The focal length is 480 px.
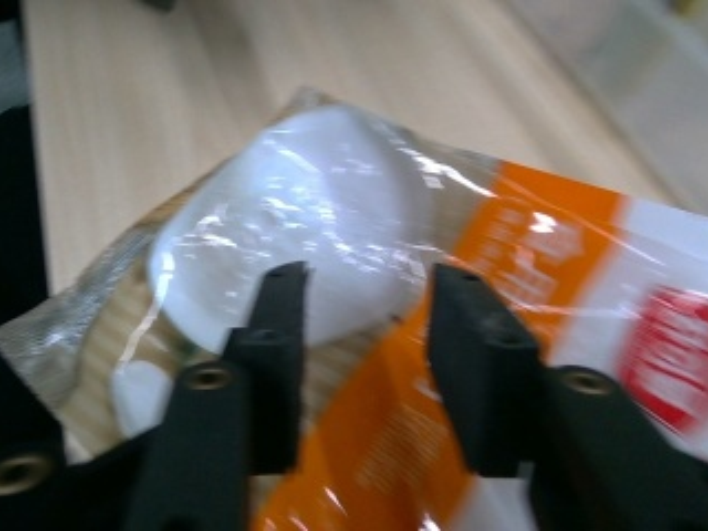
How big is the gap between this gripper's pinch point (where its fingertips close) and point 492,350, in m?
0.04

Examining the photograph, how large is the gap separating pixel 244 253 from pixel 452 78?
127 millimetres

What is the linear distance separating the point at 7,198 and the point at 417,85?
25.2cm

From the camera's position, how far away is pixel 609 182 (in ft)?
0.61

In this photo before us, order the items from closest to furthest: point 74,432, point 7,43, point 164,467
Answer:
point 164,467
point 74,432
point 7,43

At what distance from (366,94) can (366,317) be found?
11.4cm

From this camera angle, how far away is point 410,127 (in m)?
0.20

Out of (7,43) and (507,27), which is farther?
(7,43)

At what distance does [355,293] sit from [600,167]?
11.3 cm

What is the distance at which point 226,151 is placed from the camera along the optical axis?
199 mm

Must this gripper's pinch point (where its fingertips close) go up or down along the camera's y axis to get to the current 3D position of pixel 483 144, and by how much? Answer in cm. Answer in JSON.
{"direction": "up", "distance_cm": 5.5}

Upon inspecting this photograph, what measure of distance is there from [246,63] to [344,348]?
0.15 meters

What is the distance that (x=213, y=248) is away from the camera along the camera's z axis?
148 millimetres

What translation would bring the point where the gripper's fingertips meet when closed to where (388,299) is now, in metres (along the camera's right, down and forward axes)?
(0.009, 0.003, 0.029)

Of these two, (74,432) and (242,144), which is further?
(242,144)

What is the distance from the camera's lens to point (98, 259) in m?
0.17

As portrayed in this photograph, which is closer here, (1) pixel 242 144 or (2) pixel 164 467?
(2) pixel 164 467

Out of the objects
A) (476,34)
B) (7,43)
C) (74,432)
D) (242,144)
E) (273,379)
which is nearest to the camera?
(273,379)

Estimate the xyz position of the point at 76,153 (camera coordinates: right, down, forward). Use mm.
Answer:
(-122, -49, 202)

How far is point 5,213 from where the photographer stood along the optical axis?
0.28 m

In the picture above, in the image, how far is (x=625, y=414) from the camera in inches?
2.50

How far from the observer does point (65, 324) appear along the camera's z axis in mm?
160

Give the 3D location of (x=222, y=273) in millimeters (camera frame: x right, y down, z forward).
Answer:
(-41, 2, 145)

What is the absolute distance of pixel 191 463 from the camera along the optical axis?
0.05 meters

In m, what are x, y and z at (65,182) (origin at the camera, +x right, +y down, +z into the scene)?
(-0.122, -0.035, 0.195)

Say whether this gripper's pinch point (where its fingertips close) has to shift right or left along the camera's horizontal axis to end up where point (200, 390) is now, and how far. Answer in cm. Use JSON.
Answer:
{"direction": "left", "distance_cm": 2.1}

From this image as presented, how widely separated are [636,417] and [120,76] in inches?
9.61
